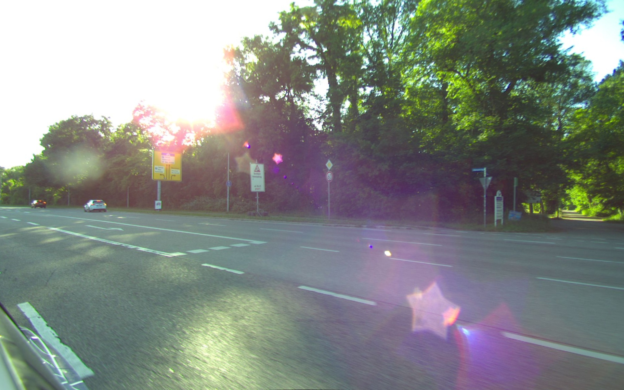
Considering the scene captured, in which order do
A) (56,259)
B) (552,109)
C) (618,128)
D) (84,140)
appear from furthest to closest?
(84,140)
(618,128)
(552,109)
(56,259)

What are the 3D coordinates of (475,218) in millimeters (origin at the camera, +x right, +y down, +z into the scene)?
(10115, 1444, 19435)

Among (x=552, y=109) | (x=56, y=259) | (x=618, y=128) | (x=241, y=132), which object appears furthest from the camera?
(x=618, y=128)

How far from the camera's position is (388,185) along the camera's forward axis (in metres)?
20.9

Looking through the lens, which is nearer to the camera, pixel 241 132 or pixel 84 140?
pixel 241 132

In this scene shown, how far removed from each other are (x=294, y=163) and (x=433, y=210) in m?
13.9

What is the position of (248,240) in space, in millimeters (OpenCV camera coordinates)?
(-2122, 1652, 11772)

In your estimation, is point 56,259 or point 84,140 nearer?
point 56,259

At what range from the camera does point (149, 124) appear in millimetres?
56771

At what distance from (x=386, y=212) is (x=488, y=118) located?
9.63 meters

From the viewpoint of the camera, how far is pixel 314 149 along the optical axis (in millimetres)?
29798

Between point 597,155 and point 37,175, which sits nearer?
point 597,155

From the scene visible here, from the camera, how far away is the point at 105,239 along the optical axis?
1263 cm

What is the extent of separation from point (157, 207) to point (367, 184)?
113 ft

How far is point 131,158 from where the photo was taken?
49.7 m

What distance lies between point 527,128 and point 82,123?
7297 cm

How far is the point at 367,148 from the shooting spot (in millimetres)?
20890

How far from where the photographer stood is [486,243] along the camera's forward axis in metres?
11.0

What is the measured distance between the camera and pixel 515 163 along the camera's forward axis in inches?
770

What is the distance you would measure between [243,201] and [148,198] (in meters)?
23.5

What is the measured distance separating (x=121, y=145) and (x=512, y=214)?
2100 inches

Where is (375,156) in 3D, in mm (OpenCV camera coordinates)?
(4399, -2316, 20831)

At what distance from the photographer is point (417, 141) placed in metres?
21.2
